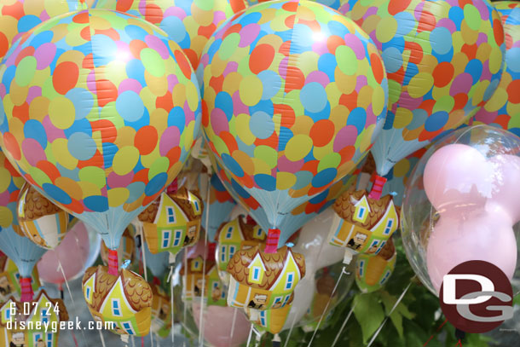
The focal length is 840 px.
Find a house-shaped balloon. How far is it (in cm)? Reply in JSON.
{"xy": [263, 278], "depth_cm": 232.7}
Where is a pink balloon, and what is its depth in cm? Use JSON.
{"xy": [470, 243], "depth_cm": 228.0}
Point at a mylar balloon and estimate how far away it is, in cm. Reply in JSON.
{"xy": [40, 218], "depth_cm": 241.1}
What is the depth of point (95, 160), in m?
2.057
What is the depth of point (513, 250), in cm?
228.4
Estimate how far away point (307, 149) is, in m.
2.177
